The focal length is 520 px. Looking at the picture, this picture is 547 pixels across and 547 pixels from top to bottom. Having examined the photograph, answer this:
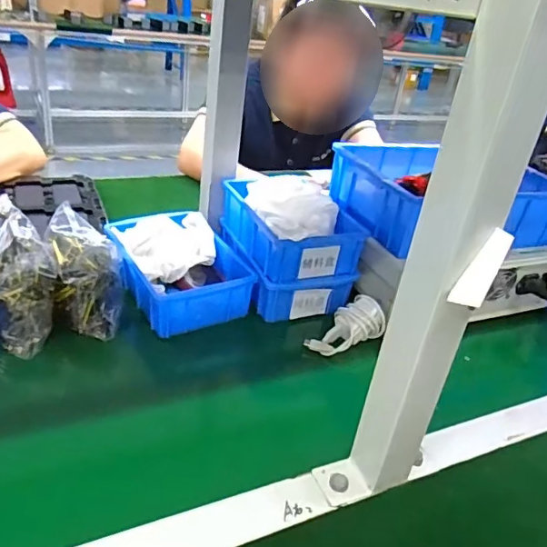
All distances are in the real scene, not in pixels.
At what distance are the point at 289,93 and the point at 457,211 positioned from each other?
92.3cm

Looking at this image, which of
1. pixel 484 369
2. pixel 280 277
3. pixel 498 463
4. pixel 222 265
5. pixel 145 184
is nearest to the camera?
pixel 498 463

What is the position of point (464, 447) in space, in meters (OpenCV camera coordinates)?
(0.191, 0.173, 0.519)

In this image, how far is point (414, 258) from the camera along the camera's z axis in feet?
1.246

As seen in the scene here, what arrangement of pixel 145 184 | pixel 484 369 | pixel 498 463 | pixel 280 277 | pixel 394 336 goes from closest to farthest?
1. pixel 394 336
2. pixel 498 463
3. pixel 280 277
4. pixel 484 369
5. pixel 145 184

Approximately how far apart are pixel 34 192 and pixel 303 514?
2.316 ft

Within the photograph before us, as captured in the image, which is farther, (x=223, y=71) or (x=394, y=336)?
(x=223, y=71)

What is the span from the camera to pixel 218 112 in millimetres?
711

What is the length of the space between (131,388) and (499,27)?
0.580 meters

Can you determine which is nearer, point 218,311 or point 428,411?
point 428,411

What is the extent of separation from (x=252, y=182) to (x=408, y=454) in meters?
0.449

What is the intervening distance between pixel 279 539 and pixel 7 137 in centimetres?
80.4

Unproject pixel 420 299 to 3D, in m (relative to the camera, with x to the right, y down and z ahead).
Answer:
(0.107, 0.019, 0.378)

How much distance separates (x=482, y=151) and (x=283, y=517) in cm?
32.2

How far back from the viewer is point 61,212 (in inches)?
25.87

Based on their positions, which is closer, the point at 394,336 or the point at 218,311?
the point at 394,336

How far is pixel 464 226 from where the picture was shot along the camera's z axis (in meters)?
0.336

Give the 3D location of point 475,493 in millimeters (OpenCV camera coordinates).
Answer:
(185, 201, 476)

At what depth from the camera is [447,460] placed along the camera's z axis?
1.657 feet

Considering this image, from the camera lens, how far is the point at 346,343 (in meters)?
0.628

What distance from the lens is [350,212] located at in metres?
0.742

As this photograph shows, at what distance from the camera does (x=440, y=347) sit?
39.4cm

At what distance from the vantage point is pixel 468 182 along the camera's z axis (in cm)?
32.5
